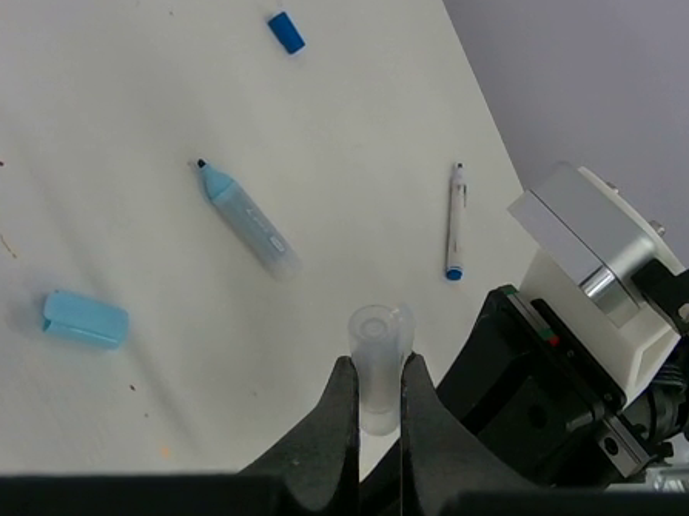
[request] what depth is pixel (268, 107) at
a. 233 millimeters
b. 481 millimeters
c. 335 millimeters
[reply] b
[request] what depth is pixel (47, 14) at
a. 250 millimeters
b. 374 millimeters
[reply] b
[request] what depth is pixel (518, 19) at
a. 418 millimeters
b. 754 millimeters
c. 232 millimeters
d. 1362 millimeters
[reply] b
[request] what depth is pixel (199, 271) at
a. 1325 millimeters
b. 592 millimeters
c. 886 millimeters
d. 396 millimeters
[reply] d
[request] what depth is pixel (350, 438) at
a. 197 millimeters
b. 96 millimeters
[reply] b
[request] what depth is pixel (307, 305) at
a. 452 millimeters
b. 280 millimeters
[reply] a
